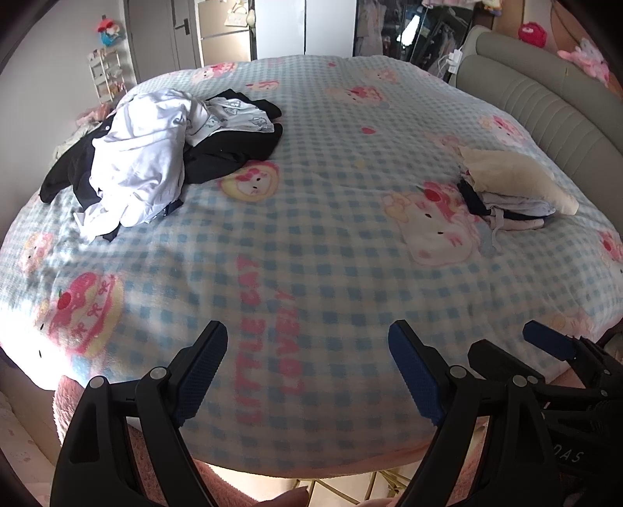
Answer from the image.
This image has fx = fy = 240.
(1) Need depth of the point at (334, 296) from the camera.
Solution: Maybe 0.248 m.
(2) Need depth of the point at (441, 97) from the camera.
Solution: Maybe 0.618 m.
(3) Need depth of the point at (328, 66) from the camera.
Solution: Maybe 0.756 m.
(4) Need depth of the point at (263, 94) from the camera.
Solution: Maybe 0.669 m.
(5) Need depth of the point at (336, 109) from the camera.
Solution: Maybe 0.580 m.
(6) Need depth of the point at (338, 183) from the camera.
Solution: Maybe 0.380 m.
